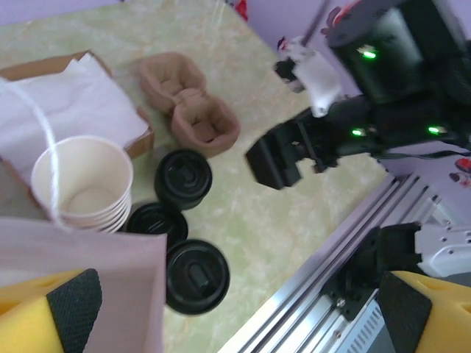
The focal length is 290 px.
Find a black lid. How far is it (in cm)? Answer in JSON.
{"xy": [199, 275], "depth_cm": 33.6}
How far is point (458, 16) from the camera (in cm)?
51.6
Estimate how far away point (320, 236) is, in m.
0.553
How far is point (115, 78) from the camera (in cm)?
57.3
